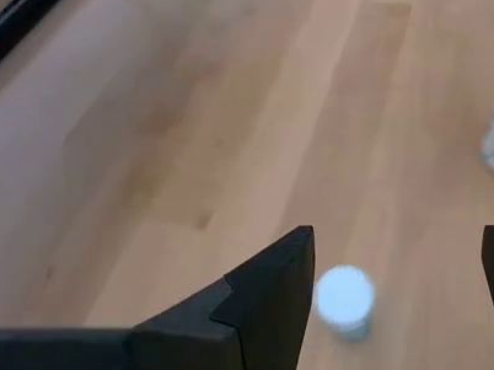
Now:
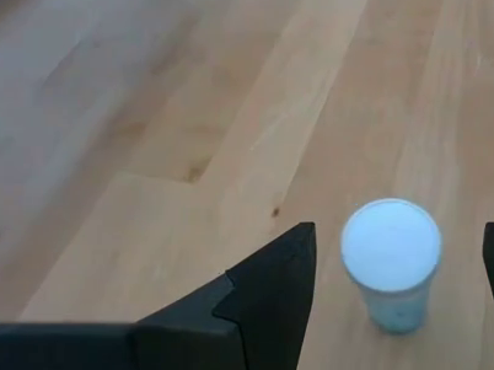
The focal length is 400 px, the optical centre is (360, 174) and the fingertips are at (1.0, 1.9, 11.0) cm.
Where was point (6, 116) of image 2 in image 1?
[37, 170]
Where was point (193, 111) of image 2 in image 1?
[197, 169]
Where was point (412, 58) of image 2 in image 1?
[369, 125]
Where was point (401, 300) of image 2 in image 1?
[351, 327]
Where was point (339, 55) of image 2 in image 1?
[313, 120]
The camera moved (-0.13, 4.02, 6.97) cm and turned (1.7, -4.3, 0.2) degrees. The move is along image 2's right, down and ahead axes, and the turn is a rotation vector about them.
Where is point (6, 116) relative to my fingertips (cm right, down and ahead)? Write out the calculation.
Match in image 1: (37, 170)
Lens distortion: small
Without the rotation = (37, 170) rotated by (-1.7, 4.3, -0.2) degrees = (84, 183)
Parallax in x = 84 − 6 = 78 px
Pixels from centre = 84 − 360 = -276 px
Depth = (focal length × move right − pixels from centre × move ahead) / parallax = (400 × (-0.13) − (-276) × 6.97) / 78 = (-52 − (-1923.72)) / 78 = 1871.72 / 78 = 24.0 cm
Right of the camera ≈ -21.6 cm
Down from the camera ≈ -3.6 cm
Offset = (right, down, depth) − fingertips = (-21.6, -3.6, 24.0) − (1.0, 1.9, 11.0) = (-22.6, -5.5, 13.0) cm
Is that point where the fingertips would close? no
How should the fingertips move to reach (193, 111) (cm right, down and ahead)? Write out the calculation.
Match in image 1: (197, 169)
Lens distortion: small
Without the rotation = (197, 169) rotated by (-1.7, 4.3, -0.2) degrees = (231, 181)
Parallax in y = 181 − 111 = 70 px
Pixels from centre = 181 − 174 = 7 px
Depth = (focal length × move down − pixels from centre × move ahead) / parallax = (400 × 4.02 − 7 × 6.97) / 70 = (1608 − 48.79) / 70 = 1559.21 / 70 = 22.3 cm
Right of the camera = (x − centre x) × depth / focal length = (193 − 360) × 22.3 / 400 = -9.3 cm
Down from the camera = (y − centre y) × depth / focal length = (111 − 174) × 22.3 / 400 = -3.5 cm
Offset = (right, down, depth) − fingertips = (-9.3, -3.5, 22.3) − (1.0, 1.9, 11.0) = (-10.3, -5.4, 11.3) cm
Is that point where the fingertips would close? no
